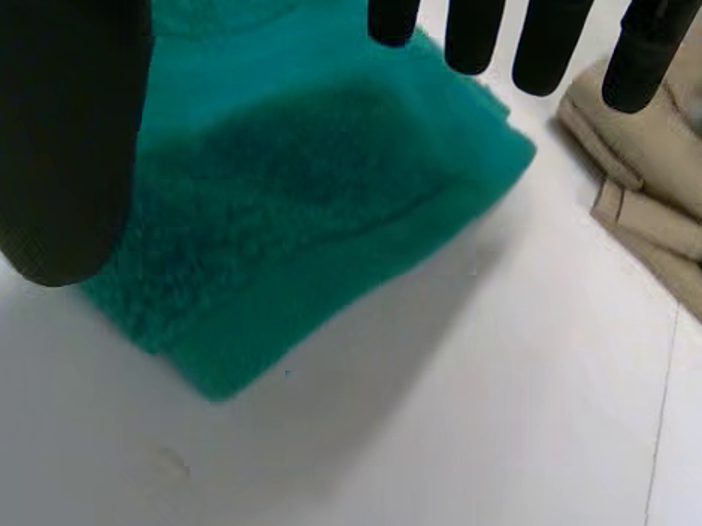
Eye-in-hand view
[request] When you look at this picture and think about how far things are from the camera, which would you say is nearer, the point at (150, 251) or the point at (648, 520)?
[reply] point at (150, 251)
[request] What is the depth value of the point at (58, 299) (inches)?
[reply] 5.2
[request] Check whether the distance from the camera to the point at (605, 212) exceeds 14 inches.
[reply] No
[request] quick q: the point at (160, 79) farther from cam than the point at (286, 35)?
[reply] No
